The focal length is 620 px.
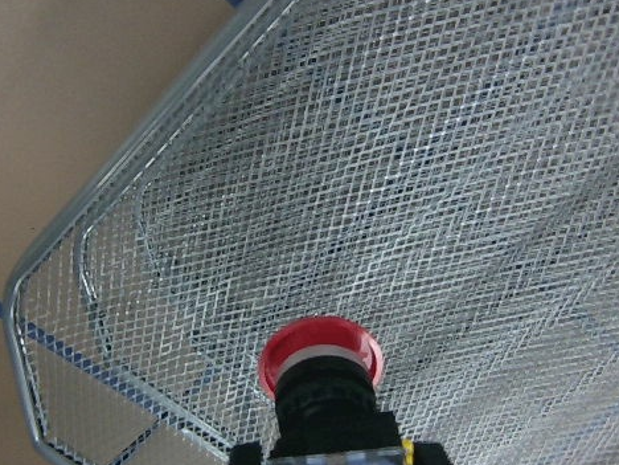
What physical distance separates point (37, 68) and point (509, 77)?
237 mm

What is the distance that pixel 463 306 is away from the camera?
289mm

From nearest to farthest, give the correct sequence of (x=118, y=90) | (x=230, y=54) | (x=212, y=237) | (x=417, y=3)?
(x=230, y=54) < (x=417, y=3) < (x=212, y=237) < (x=118, y=90)

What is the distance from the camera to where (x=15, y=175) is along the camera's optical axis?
347mm

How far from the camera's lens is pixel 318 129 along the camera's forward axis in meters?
0.28

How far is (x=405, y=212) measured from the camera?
0.904 ft

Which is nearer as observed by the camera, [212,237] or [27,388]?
[27,388]

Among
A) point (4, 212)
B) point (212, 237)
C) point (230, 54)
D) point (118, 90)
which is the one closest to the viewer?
point (230, 54)

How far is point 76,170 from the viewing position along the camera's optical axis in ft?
1.14

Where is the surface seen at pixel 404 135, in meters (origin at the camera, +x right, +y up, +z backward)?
(0.041, 0.042, -0.269)

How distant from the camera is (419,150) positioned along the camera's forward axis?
26.9 centimetres

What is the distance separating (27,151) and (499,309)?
0.27 m

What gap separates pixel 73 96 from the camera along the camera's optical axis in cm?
33.2

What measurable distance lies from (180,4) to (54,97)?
0.09 m

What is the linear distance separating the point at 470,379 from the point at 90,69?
0.829 ft

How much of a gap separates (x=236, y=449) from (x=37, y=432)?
8.1cm

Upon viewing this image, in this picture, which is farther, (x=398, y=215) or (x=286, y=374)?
(x=398, y=215)

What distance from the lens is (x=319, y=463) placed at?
14.1 cm

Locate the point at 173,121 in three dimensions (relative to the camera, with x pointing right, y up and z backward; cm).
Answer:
(-4.3, 3.5, -19.5)

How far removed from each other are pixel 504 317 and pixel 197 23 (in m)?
0.21

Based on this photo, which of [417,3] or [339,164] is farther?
[339,164]

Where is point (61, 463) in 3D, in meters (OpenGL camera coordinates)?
(-0.080, -0.074, -0.193)

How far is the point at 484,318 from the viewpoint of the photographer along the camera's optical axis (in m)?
0.29
